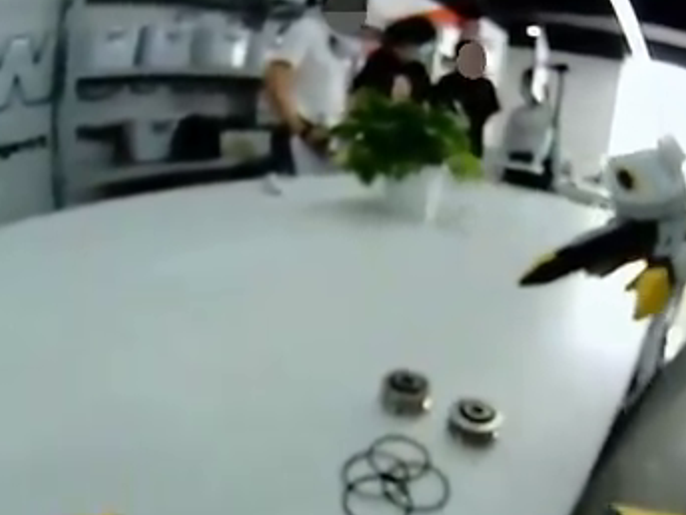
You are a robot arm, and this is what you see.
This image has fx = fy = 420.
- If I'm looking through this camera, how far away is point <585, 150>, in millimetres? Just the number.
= 4447
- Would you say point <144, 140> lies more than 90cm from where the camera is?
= yes
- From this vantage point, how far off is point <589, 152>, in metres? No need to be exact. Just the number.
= 4.41
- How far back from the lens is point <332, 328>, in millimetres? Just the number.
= 444
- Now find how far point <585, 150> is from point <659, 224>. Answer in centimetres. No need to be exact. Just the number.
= 508
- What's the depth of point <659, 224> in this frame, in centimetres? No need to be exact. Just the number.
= 30
